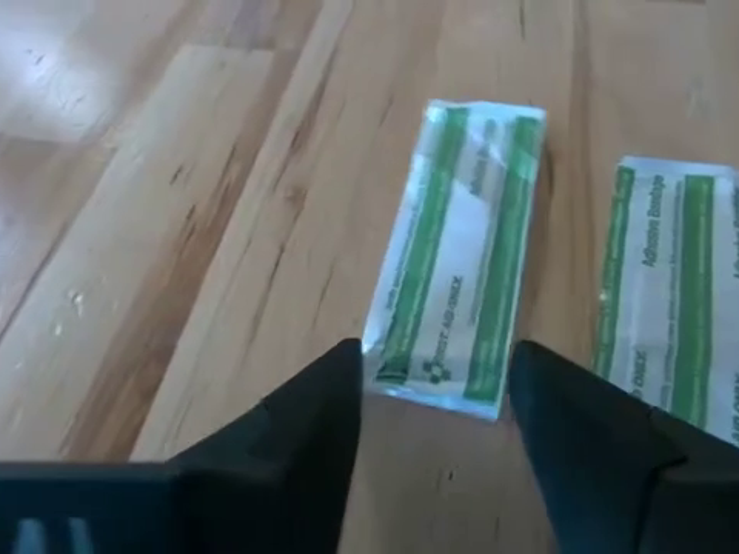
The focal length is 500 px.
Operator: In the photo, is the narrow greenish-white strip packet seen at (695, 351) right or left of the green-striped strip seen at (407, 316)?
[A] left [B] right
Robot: B
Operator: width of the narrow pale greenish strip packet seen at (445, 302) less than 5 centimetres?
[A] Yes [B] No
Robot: A
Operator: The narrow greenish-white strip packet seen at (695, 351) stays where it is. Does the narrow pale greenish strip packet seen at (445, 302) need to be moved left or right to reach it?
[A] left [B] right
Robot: B
